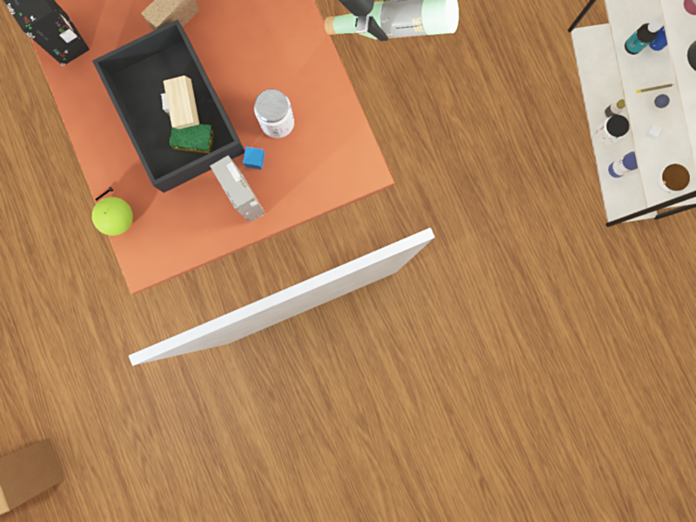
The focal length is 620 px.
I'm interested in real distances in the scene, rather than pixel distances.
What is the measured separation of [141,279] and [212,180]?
0.865ft

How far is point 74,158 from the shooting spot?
2.21 meters

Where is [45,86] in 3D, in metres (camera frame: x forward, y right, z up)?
(2.233, -1.095, 0.632)

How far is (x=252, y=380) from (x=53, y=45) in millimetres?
1244

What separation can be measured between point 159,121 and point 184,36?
188 millimetres

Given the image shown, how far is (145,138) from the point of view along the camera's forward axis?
135.5 cm

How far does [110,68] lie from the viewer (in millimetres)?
1339

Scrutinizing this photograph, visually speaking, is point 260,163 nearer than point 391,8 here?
No

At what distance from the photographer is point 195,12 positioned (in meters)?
1.38

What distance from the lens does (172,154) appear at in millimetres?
1351

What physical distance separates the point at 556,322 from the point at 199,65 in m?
1.49

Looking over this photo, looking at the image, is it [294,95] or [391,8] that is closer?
[391,8]

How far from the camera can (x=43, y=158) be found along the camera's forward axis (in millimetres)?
2209

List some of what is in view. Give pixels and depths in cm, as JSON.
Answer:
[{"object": "box", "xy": [237, 189], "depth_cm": 116.4}, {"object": "jar", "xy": [274, 113], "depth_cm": 124.6}]

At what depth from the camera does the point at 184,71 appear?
53.87 inches

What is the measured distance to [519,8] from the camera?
2260 millimetres

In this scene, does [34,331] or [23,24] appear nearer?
[23,24]

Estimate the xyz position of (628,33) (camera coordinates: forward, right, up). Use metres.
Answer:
(1.946, 0.886, 0.718)
